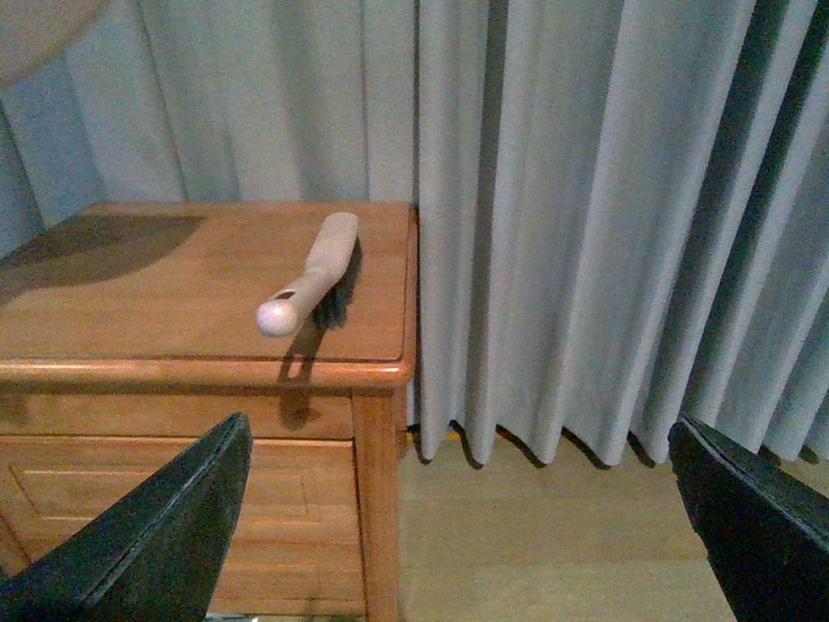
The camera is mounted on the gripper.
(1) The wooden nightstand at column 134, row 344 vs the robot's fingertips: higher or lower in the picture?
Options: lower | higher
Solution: higher
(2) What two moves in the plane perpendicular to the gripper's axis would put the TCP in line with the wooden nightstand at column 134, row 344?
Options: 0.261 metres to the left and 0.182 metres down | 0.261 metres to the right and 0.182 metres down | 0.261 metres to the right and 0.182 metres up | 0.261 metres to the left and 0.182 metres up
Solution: 0.261 metres to the left and 0.182 metres down
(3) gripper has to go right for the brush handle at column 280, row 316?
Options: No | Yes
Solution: No
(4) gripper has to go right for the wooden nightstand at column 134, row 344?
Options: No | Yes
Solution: No
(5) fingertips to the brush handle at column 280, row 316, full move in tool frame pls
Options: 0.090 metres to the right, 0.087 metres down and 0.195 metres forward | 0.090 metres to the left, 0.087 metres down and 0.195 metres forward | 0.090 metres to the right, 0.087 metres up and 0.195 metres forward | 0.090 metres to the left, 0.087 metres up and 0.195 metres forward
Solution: 0.090 metres to the left, 0.087 metres down and 0.195 metres forward
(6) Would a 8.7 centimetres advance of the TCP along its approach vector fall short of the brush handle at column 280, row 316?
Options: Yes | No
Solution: Yes
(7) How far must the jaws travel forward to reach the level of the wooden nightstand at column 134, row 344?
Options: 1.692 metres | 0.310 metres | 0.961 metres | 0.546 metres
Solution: 0.310 metres
